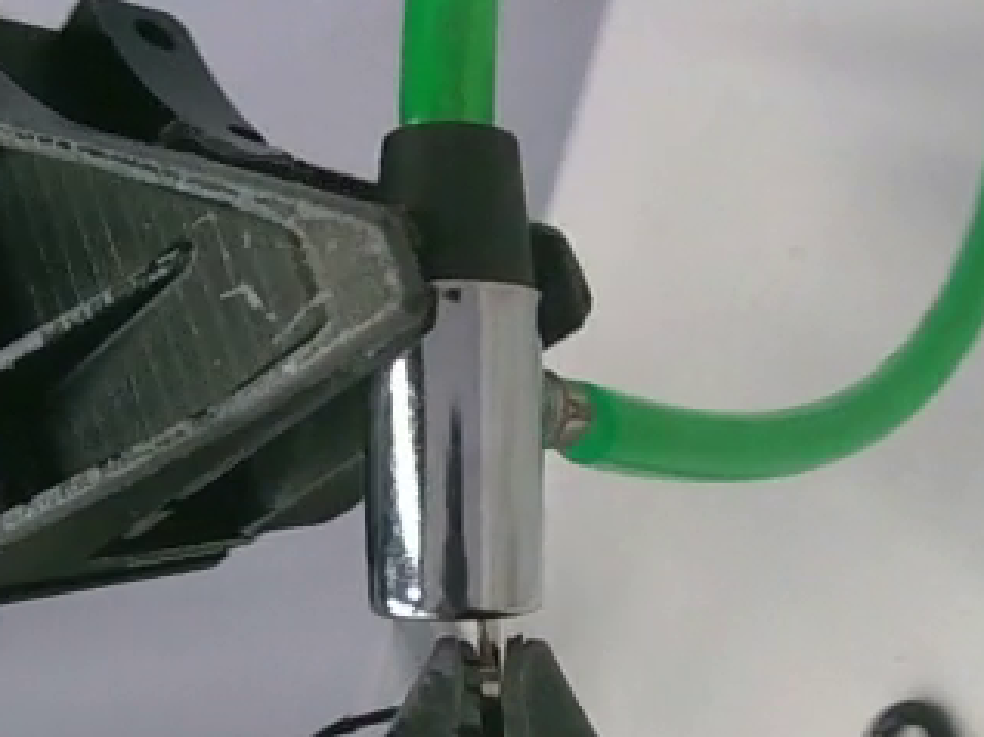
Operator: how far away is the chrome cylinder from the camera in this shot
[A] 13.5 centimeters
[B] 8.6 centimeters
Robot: A
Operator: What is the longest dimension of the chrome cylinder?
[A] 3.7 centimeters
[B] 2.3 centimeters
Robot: A
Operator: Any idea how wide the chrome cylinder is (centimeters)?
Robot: 2.0 centimeters
